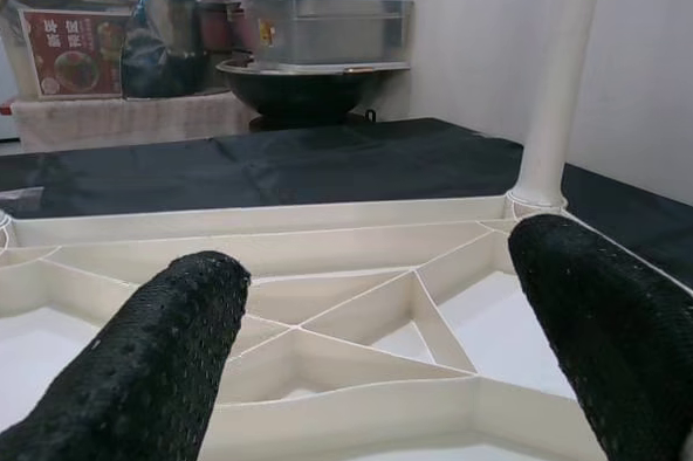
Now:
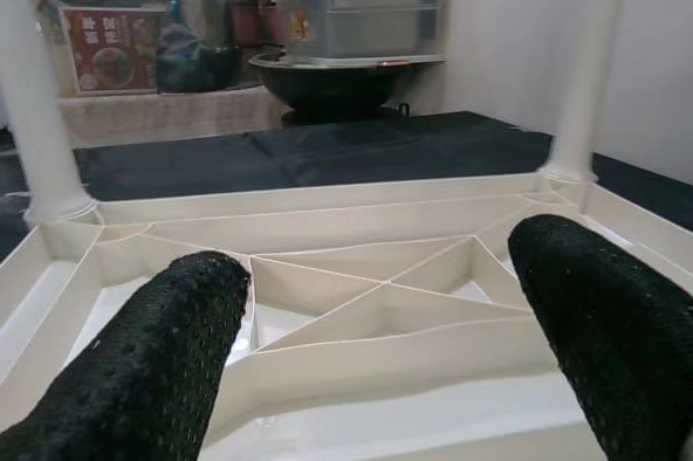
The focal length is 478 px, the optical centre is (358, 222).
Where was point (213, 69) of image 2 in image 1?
[181, 74]
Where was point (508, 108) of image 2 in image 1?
[471, 115]
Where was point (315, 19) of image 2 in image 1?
[282, 26]
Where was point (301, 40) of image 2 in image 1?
[268, 46]
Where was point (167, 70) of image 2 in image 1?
[134, 75]
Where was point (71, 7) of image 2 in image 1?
[32, 9]
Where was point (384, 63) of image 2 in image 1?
[350, 70]
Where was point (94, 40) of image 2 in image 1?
[56, 43]
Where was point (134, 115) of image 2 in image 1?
[98, 120]
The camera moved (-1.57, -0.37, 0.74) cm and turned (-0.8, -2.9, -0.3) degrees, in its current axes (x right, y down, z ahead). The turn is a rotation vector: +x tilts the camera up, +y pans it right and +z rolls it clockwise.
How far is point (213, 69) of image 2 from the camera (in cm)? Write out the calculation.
Match in image 1: (181, 74)
Lens distortion: small
Corrected for the turn = (181, 74) rotated by (0.8, 2.9, 0.3) degrees = (208, 68)
Disparity in x = 208 - 213 = -5 px, too small to triangulate
Depth ≈ 115.5 cm
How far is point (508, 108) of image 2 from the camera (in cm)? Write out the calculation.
Match in image 1: (471, 115)
Lens distortion: small
Corrected for the turn = (471, 115) rotated by (0.8, 2.9, 0.3) degrees = (498, 107)
Disparity in x = 498 - 508 = -10 px
Pixels from centre = 498 - 358 = 140 px
Depth = (focal length × move right - pixels from centre × move ahead) / disparity = (478 × (-1.57) - 140 × 0.74) / (-10) = (-750.46 - 103.6) / (-10) = -854.06 / (-10) = 85.4 cm
